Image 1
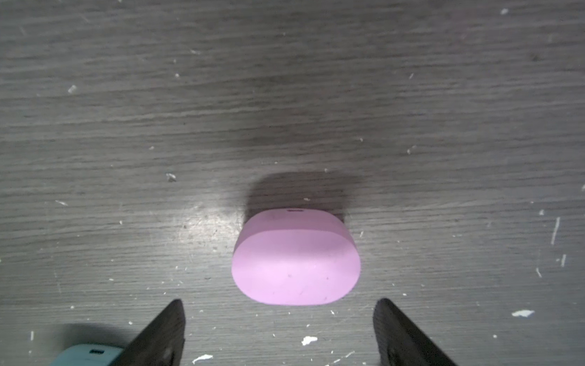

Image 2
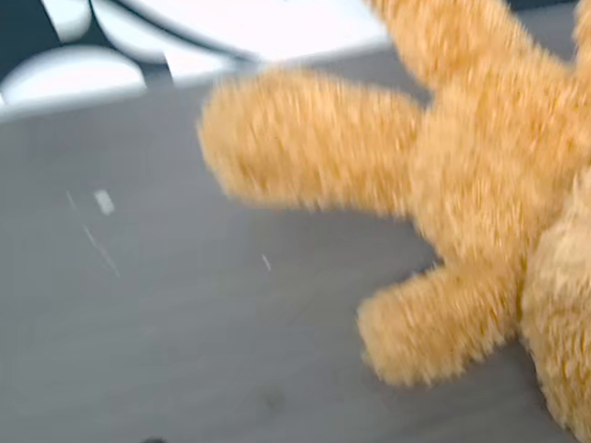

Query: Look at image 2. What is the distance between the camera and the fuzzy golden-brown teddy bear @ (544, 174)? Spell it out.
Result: twenty-eight centimetres
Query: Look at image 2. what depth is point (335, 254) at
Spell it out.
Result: thirty-nine centimetres
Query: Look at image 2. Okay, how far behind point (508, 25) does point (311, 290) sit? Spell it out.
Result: seven centimetres
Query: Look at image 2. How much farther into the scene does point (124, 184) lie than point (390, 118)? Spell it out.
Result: fifteen centimetres
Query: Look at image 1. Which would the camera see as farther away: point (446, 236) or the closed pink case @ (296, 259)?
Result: point (446, 236)
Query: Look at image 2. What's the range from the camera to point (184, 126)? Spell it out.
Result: fifty-one centimetres
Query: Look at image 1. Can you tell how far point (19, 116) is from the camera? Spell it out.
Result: ten centimetres
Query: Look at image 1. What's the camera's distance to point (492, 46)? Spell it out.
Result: ten centimetres
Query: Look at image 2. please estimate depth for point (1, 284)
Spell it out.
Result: forty-four centimetres
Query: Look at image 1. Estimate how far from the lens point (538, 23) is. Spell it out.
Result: ten centimetres
